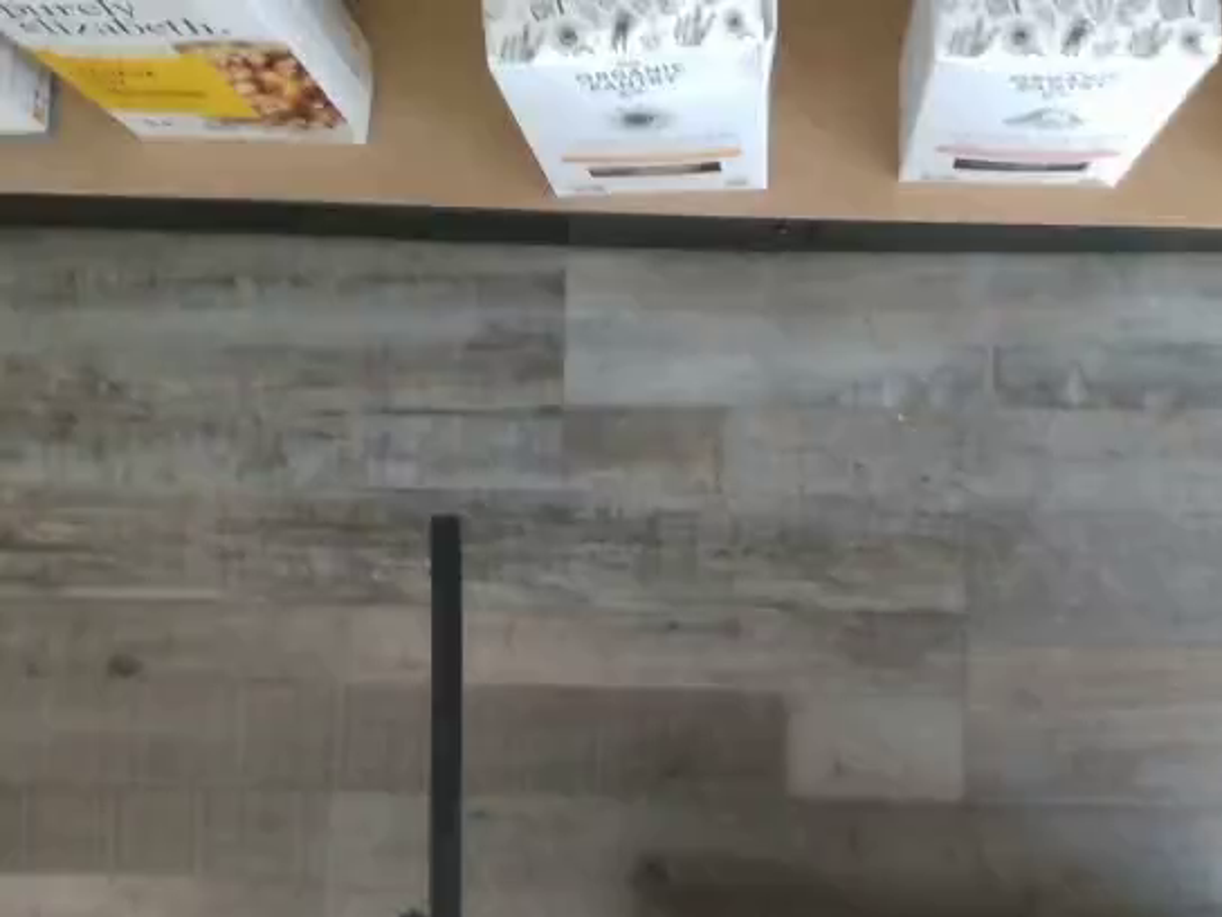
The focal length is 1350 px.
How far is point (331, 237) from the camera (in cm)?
84.1
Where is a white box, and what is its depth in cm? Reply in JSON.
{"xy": [632, 91], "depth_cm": 61.4}
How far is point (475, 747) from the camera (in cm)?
82.4
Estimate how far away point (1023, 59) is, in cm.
58.3
